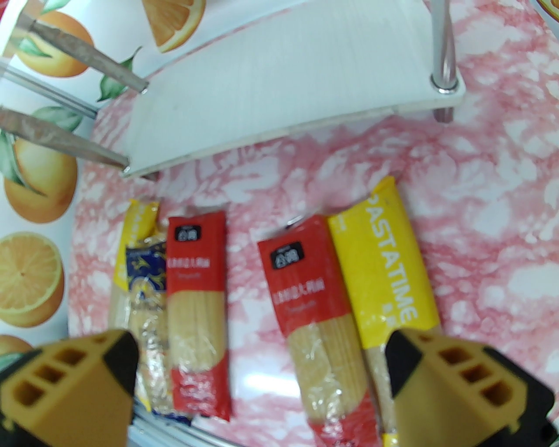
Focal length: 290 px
> From the camera's view, to sweep the red pack at (315, 314) away from the gripper, do you sweep to the right?
(A) yes (B) no
(A) yes
> If this photo were mirrored horizontally, on which side of the yellow pack at (389, 270) would the gripper appear, left or right?
(A) left (B) right
(B) right
